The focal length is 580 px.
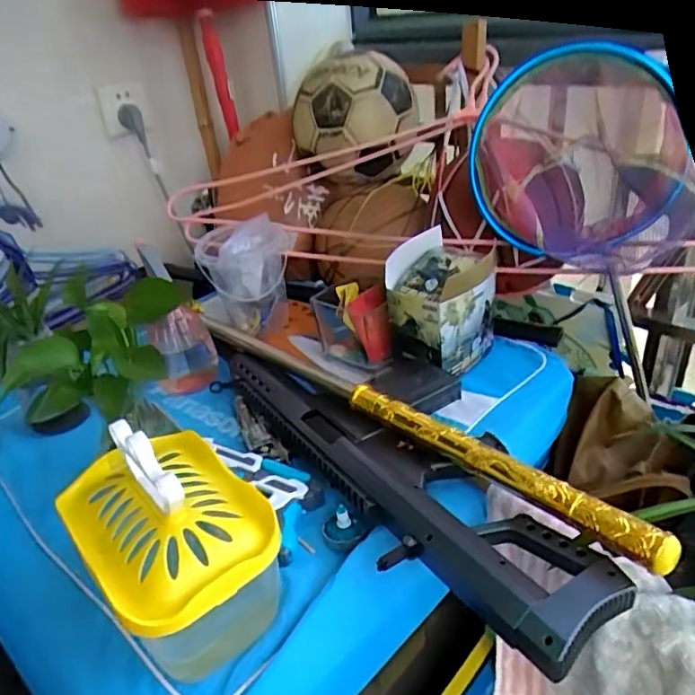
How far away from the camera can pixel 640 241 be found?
27.00 inches

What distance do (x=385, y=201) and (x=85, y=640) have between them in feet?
2.402

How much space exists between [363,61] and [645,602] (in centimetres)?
77.5

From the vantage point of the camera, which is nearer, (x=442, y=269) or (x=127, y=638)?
(x=127, y=638)

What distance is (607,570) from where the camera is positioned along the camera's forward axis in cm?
41.2

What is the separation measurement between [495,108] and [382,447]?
17.45 inches

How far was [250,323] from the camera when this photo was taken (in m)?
0.840

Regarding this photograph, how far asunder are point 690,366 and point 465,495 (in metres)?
0.534

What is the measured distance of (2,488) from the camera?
0.633 metres

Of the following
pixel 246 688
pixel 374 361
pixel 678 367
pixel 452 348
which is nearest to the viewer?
pixel 246 688

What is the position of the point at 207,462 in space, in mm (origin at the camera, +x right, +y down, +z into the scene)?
(-118, 97, 485)

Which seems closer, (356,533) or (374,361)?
(356,533)

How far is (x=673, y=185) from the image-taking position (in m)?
0.662

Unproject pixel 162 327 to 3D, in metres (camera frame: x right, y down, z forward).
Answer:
(-0.236, -0.026, 0.736)

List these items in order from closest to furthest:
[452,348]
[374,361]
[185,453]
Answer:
[185,453], [452,348], [374,361]

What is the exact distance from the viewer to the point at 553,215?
29.73 inches

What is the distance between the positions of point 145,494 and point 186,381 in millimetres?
364

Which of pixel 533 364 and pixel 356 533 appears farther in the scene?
pixel 533 364

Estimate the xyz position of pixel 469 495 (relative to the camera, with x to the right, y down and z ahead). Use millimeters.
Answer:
(118, 143, 557)

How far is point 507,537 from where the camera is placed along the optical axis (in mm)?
459

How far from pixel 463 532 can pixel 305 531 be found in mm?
161

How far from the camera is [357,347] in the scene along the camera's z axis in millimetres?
776

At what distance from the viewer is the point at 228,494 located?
1.444ft
